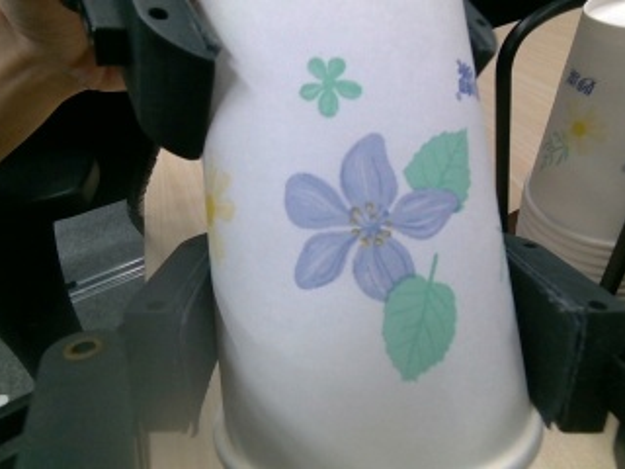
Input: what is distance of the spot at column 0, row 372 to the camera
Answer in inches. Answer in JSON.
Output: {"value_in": 44.2}
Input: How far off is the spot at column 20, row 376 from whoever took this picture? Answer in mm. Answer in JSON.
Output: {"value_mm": 1102}
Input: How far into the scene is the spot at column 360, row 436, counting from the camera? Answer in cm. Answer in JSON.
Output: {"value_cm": 5.3}
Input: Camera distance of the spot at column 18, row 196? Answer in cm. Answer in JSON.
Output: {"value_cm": 31.0}
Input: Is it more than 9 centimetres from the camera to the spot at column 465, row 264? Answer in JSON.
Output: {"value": false}
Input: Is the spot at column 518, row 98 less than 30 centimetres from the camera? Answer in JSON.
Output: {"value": false}
